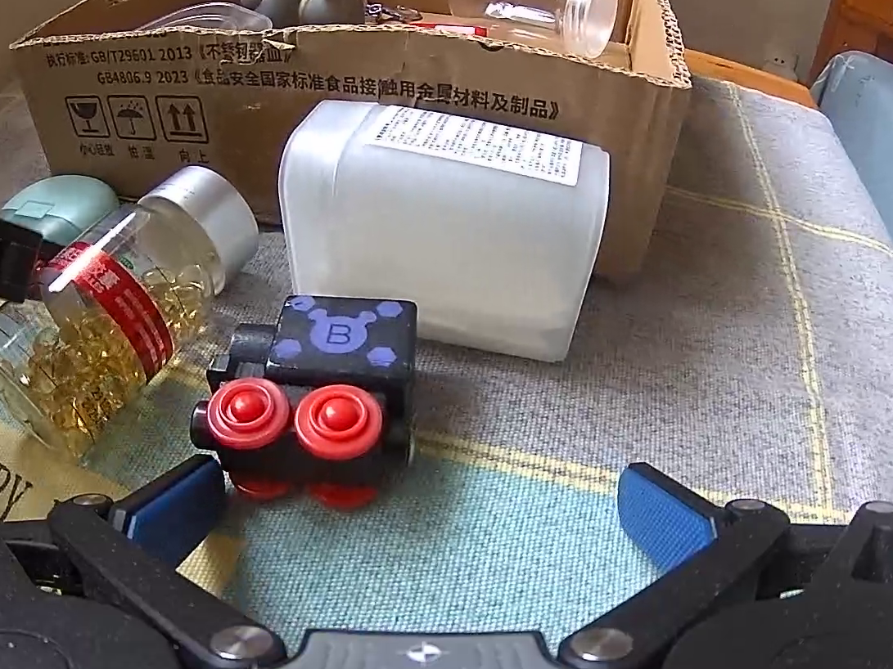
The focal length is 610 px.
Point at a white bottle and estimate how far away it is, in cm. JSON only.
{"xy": [473, 220], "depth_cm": 14.8}
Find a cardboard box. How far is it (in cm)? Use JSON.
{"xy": [127, 105], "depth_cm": 19.7}
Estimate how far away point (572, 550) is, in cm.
14.1
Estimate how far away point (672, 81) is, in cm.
15.1
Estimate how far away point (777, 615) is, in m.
0.055
